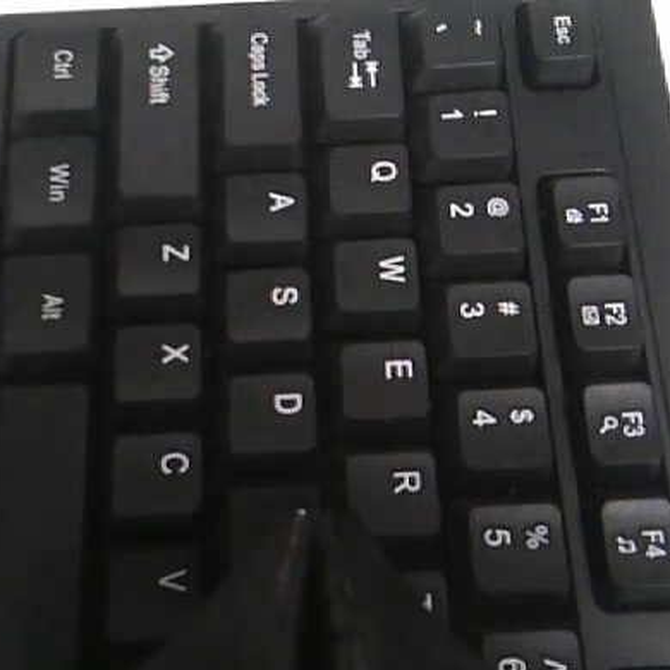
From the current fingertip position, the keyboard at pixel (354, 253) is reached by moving 8 mm to the right, 42 mm up and 46 mm forward.
